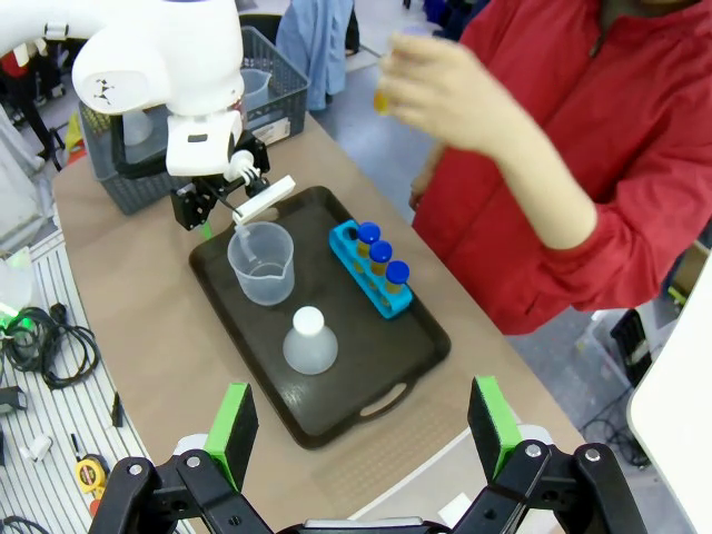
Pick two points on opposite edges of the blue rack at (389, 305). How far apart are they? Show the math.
True span ~ 17.2 cm
Edges: (337, 226), (402, 310)
Span in the image = sqrt((402 - 337)**2 + (310 - 226)**2) = 106 px
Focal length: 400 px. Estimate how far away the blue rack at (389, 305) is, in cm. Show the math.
Depth = focal length * true span / span in the image = 400 * 17.2 / 106 = 64.9 cm
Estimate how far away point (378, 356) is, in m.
0.629
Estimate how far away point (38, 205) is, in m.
1.631
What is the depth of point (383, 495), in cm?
53.5
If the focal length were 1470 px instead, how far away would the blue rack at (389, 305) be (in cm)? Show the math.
Depth = focal length * true span / span in the image = 1470 * 17.2 / 106 = 238.5 cm
